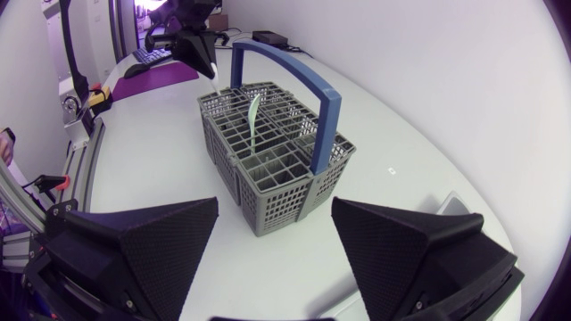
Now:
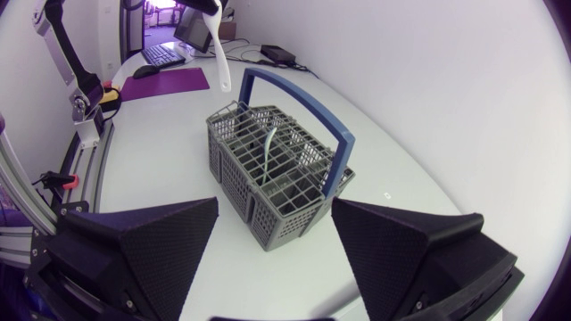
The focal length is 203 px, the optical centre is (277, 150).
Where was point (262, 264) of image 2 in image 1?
[255, 251]
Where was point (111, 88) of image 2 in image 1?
[100, 90]
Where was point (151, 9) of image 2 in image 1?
[142, 12]
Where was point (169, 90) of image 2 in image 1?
[159, 84]
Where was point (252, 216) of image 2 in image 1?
[240, 196]
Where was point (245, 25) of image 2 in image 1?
[236, 14]
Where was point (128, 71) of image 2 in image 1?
[120, 72]
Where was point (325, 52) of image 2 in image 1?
[316, 30]
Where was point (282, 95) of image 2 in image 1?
[274, 77]
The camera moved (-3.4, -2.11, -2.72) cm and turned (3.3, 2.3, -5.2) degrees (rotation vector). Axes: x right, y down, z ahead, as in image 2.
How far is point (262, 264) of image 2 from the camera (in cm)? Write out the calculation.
Same point in image 1: (255, 251)
Lens distortion: too large to triangulate
Depth by eye ≈ 27.5 cm
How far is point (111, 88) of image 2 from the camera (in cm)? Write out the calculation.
Same point in image 1: (100, 90)
Lens distortion: too large to triangulate
Depth by eye ≈ 45.6 cm
